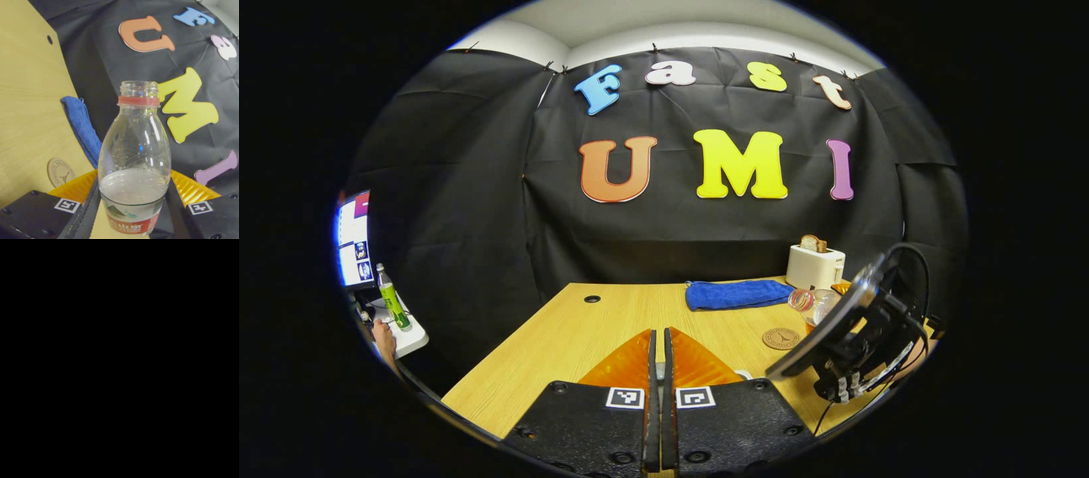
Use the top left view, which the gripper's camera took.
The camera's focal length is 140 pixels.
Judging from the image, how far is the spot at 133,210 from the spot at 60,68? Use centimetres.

Around 70 cm.

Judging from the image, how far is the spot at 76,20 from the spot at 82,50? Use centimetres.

Around 34 cm.

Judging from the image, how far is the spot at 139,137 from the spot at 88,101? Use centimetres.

Around 65 cm.

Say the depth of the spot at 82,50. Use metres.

0.71 m or so.

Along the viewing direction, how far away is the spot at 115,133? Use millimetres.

Estimated at 110 mm.

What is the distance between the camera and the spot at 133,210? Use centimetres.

10 cm or so.

